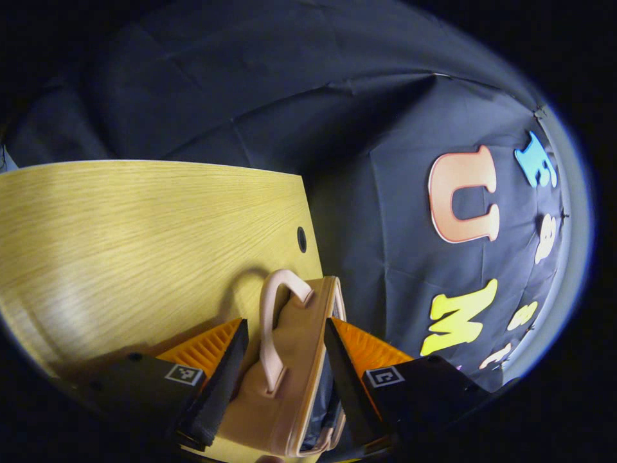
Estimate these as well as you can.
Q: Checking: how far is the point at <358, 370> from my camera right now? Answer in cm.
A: 7 cm
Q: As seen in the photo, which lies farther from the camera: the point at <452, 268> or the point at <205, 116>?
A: The point at <452, 268>
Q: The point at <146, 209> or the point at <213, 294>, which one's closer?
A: The point at <146, 209>
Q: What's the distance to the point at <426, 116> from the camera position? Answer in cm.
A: 37 cm
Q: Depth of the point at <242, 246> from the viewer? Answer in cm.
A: 18 cm
